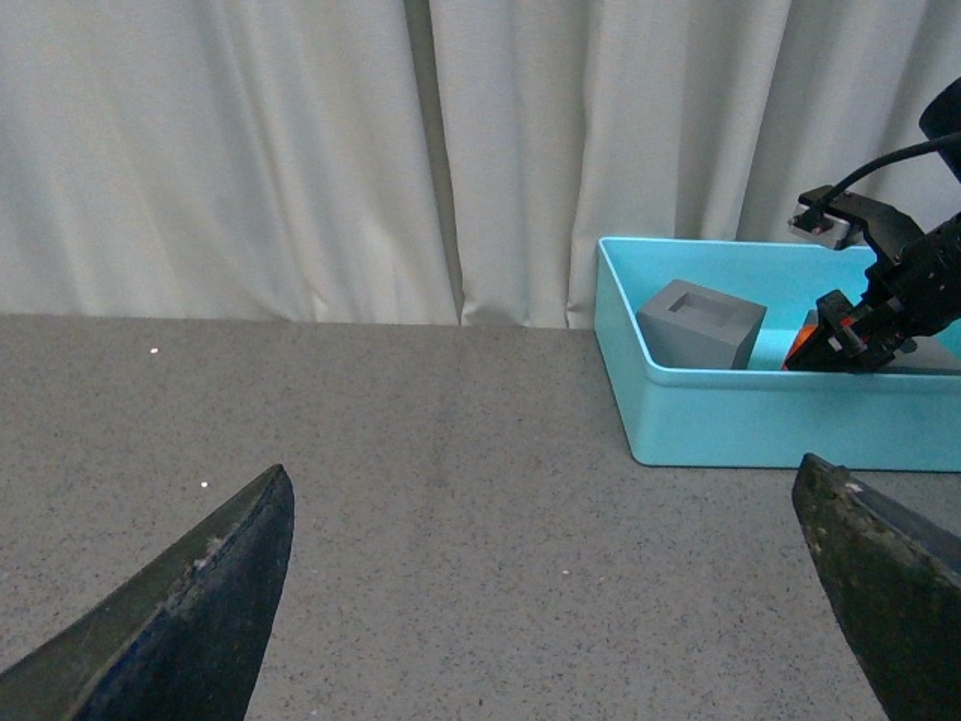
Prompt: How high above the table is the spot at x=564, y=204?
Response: It's 5.4 inches up.

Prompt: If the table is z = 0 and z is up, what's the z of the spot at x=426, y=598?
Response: It's 0.0 inches up.

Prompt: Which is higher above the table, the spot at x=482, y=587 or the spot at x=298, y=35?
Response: The spot at x=298, y=35 is higher.

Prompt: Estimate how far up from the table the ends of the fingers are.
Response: The tips are 10.4 inches up.

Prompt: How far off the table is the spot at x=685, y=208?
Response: Its height is 5.2 inches.

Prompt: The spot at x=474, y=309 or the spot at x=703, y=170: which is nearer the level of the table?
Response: It's the spot at x=474, y=309.

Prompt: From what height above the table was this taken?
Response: The camera is at 13.3 inches.

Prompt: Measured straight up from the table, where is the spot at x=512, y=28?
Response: Its height is 11.5 inches.

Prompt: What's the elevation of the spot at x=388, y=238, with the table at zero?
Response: It's 3.9 inches up.

